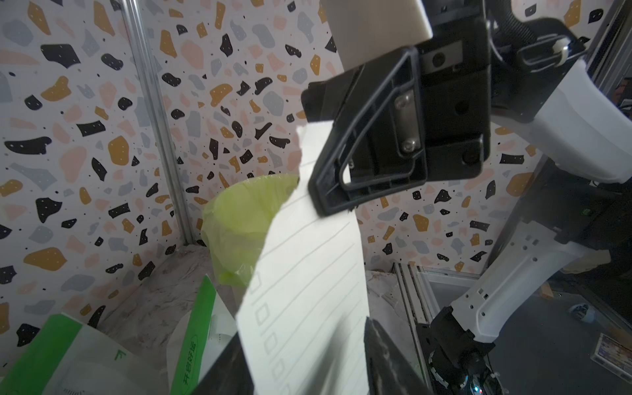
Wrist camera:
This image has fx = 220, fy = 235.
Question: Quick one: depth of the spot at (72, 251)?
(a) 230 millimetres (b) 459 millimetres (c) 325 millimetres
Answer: b

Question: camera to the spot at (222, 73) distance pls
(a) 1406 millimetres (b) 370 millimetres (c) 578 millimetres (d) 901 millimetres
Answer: c

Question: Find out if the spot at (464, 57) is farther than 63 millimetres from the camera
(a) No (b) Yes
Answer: b

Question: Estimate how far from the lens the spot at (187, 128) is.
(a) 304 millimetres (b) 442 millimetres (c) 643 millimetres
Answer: c

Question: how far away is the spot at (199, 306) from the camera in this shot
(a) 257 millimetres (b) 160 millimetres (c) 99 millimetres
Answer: a

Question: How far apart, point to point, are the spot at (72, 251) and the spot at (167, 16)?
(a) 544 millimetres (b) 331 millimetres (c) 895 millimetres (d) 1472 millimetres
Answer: a

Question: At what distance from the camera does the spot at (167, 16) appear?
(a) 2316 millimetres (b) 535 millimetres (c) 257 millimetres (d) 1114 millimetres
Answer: b

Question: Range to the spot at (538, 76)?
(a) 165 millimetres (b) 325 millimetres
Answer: a

